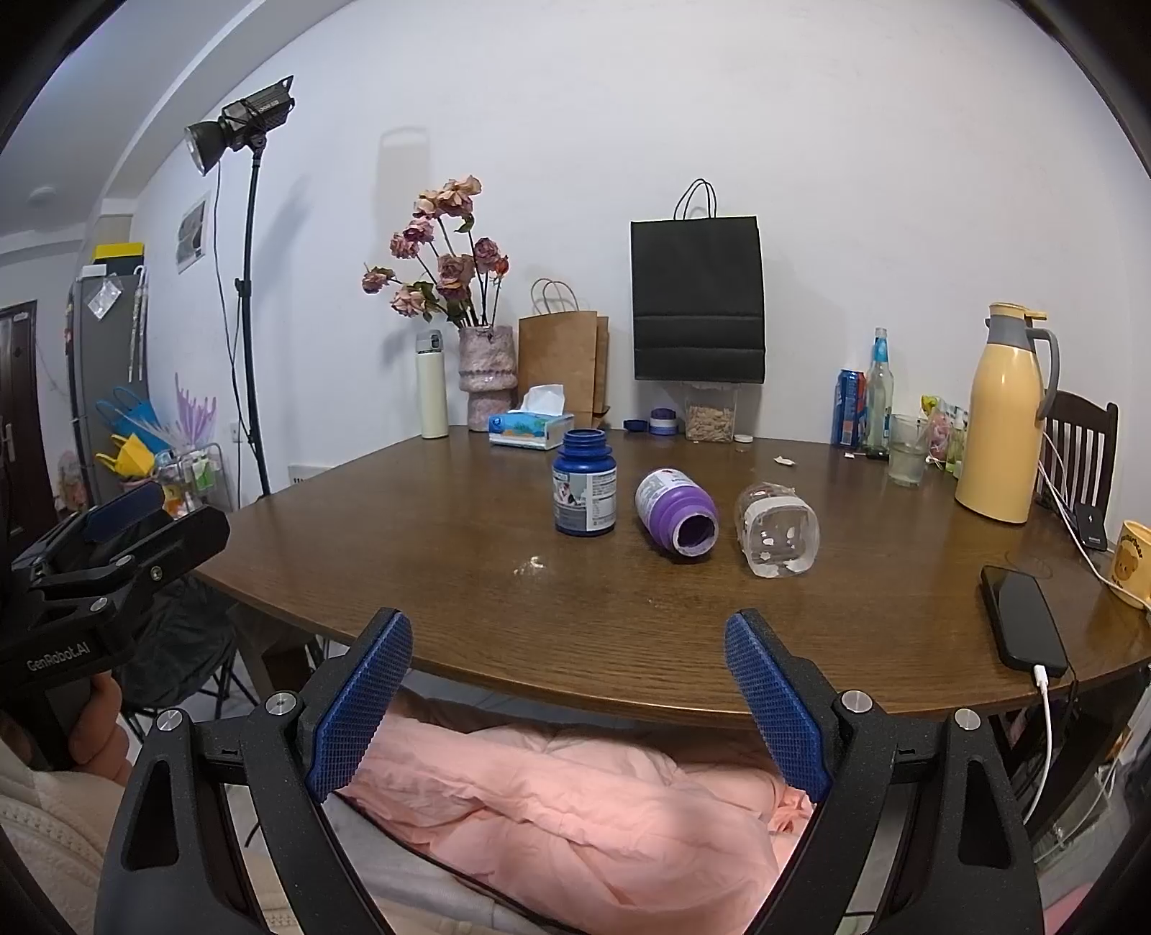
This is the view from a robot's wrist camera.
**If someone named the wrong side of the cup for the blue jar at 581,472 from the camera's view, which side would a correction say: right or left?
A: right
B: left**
B

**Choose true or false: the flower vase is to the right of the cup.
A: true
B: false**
B

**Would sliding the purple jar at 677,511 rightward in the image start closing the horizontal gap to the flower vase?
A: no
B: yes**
A

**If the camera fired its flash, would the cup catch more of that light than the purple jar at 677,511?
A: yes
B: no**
B

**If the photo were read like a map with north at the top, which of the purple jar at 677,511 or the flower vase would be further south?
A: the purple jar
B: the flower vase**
A

